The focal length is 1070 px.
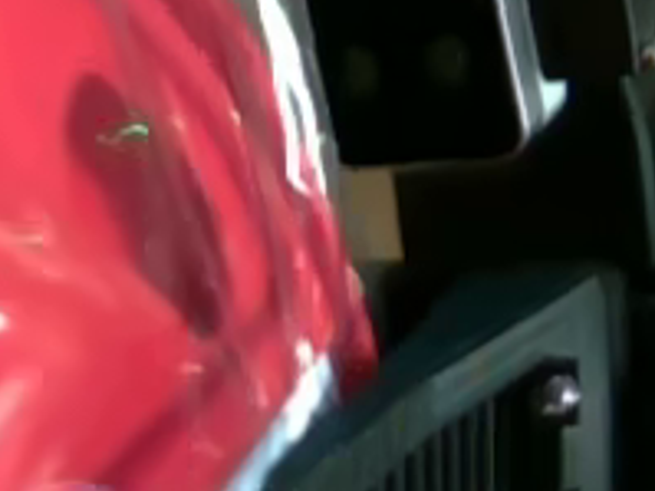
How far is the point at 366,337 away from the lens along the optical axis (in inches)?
6.11

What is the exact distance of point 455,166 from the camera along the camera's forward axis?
0.694 ft

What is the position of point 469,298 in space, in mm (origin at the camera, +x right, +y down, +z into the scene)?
(21, 8, 175)

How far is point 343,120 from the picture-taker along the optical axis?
20.7 cm

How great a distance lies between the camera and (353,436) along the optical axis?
141 mm

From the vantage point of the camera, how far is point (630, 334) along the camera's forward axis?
19.2cm

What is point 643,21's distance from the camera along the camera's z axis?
0.20m

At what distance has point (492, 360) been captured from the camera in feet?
0.53

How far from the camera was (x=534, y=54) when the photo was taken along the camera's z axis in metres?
0.20

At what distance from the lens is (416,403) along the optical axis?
151mm
